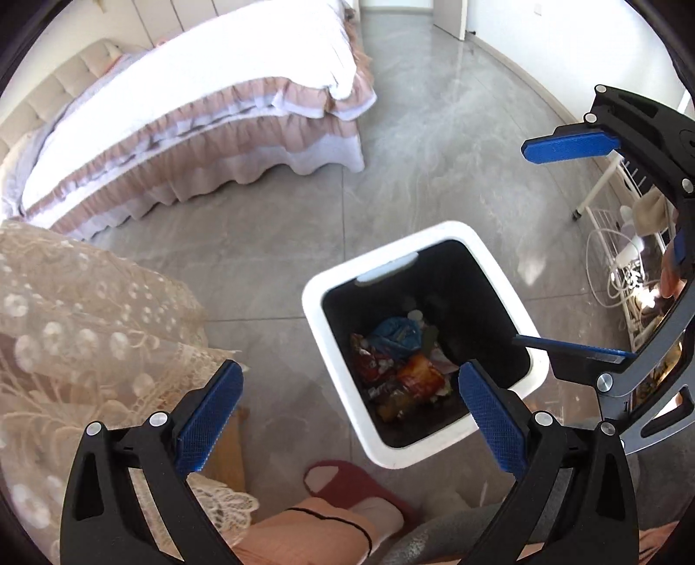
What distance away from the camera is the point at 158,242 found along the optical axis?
0.716m

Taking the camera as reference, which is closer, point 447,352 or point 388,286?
point 388,286

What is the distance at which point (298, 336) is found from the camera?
0.557 meters

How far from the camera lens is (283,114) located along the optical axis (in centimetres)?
48.9

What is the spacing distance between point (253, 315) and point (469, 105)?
44.29 inches

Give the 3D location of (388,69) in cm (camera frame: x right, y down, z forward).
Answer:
(20.7, -112.8, 100.7)

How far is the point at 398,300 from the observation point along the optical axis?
413mm

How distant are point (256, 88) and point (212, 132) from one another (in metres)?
0.189

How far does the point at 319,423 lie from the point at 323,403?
0.042 meters

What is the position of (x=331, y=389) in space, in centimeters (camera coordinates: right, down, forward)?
(-3.4, 19.7, 50.9)

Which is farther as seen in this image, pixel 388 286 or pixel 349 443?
pixel 349 443

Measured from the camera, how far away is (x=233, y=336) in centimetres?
57.1

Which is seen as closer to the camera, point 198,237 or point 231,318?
point 231,318

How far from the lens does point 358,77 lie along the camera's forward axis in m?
0.401

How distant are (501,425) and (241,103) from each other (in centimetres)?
64.7

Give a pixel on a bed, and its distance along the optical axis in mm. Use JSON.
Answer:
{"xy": [209, 99], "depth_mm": 418}

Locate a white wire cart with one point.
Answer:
(625, 226)

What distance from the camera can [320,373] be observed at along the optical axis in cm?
52.3

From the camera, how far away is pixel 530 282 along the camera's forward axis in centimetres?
54.5
